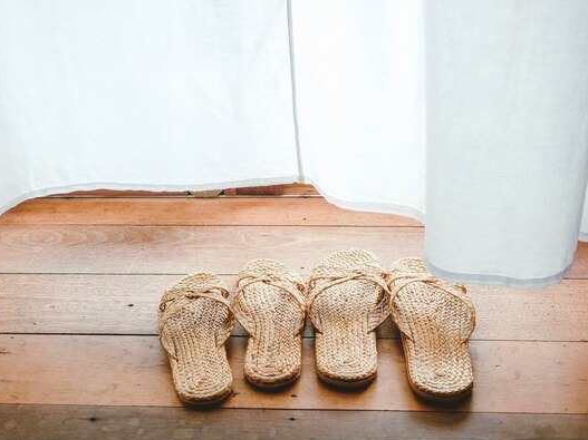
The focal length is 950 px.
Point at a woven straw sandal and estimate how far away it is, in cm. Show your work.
Position in the image: (432, 330)
Edge pixels: (412, 258), (453, 400)
Size in the image = √((453 − 412)² + (400 − 258)²) = 148 px
True size ≈ 19.0 cm
Distance = focal length × true size ÷ size in the image = 950 × 19.0 ÷ 148 = 122.0 cm
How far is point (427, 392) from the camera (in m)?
1.140
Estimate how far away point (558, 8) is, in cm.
96.8
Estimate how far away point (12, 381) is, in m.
1.198
